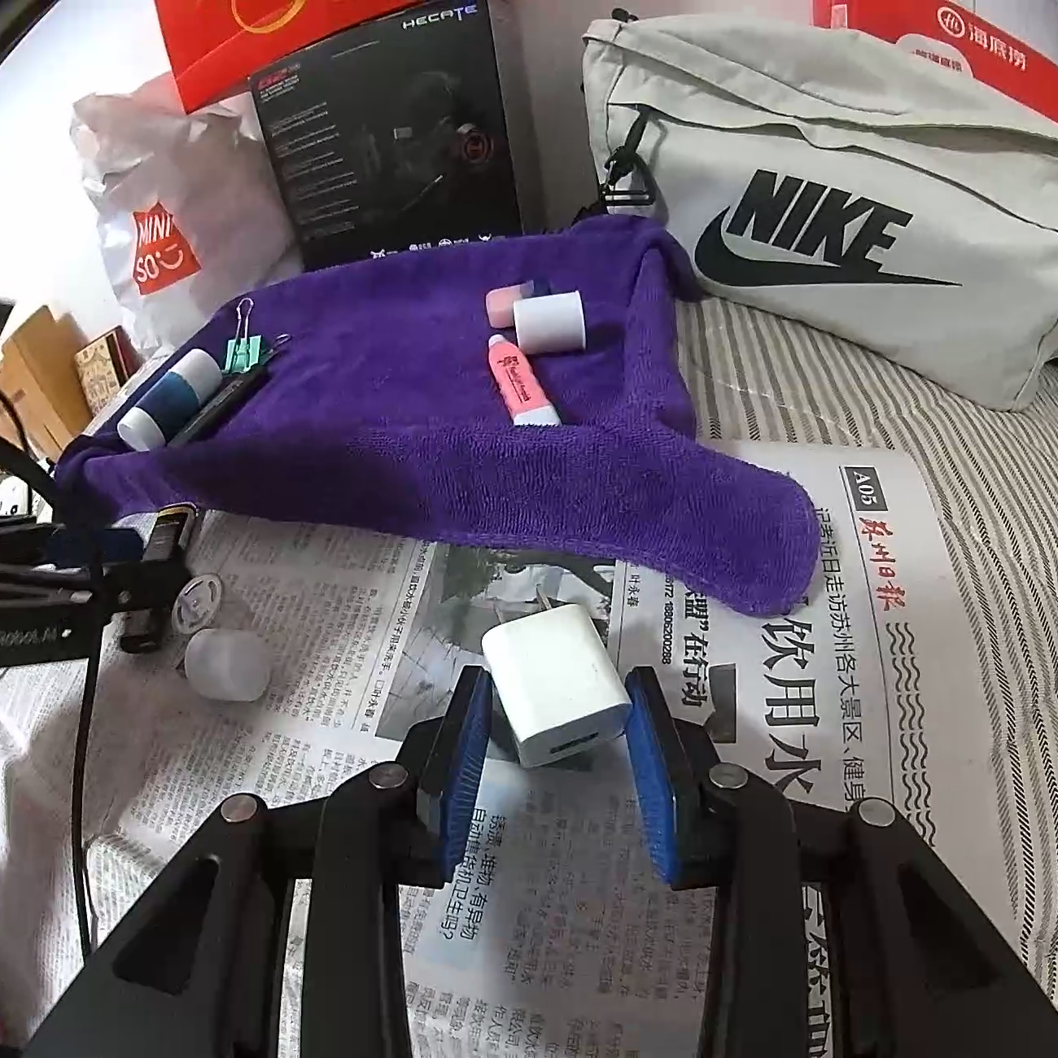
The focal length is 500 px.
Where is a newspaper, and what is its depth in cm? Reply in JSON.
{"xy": [554, 946], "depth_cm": 8.5}
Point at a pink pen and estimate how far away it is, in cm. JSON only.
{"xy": [527, 402], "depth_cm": 18.3}
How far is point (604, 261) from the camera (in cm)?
25.5
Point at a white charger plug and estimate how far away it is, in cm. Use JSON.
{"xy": [558, 684], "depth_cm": 10.4}
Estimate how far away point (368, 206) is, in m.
0.315
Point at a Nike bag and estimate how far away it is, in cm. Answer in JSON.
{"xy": [834, 181], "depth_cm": 16.1}
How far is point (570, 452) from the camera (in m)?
0.133
